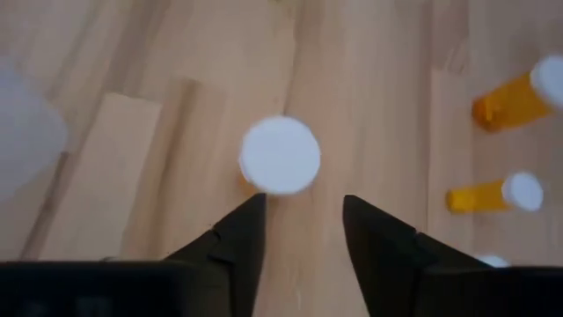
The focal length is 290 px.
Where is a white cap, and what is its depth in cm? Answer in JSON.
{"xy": [280, 152], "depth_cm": 16.3}
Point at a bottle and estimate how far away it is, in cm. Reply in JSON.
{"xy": [526, 99], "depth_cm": 23.9}
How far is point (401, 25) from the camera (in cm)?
29.7
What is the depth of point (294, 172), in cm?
16.2
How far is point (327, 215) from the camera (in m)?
0.229
